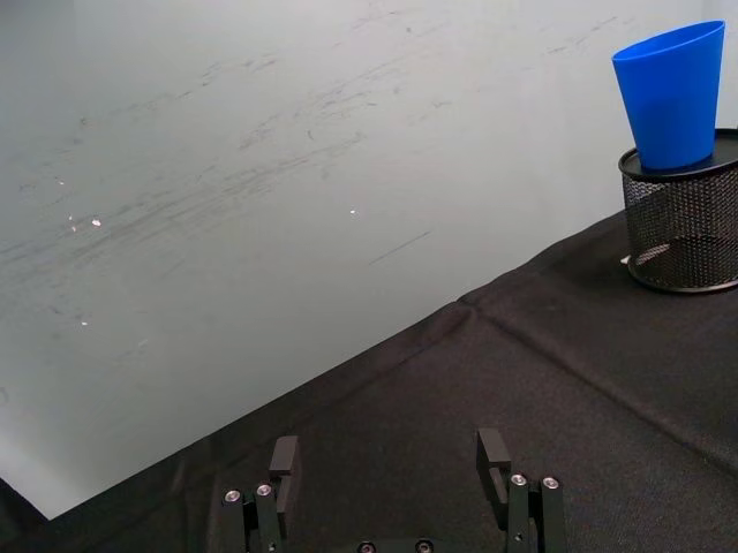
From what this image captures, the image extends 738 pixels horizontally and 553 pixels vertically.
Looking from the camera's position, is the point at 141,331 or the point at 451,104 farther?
the point at 451,104

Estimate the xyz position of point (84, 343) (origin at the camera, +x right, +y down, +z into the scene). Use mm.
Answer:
(-395, 103, 622)

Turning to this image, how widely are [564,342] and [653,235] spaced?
0.350 feet

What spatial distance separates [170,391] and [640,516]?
0.639 meters

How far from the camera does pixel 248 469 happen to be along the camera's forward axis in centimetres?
34.7

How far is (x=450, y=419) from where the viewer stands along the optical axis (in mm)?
318

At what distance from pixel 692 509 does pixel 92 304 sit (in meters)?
0.665

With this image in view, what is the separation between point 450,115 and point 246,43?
0.316 m

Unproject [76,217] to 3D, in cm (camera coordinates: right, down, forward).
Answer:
(-37.6, -6.7, 57.5)

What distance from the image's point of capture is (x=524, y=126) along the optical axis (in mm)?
761

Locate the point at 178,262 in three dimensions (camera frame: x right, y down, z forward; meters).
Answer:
(-0.269, -0.010, 0.633)

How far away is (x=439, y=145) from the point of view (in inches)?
28.26

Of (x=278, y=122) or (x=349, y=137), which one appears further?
(x=349, y=137)

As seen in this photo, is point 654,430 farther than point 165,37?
No

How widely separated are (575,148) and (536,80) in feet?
0.493

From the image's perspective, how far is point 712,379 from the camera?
0.271 metres

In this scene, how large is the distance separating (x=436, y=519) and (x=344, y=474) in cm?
7.7

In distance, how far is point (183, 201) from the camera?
2.011 feet

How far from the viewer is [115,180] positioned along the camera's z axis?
0.578m

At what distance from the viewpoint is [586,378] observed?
0.306 m

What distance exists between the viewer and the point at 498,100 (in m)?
0.732

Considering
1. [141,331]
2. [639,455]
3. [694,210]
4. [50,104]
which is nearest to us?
[639,455]

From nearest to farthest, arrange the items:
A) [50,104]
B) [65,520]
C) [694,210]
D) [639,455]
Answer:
[639,455] → [694,210] → [65,520] → [50,104]
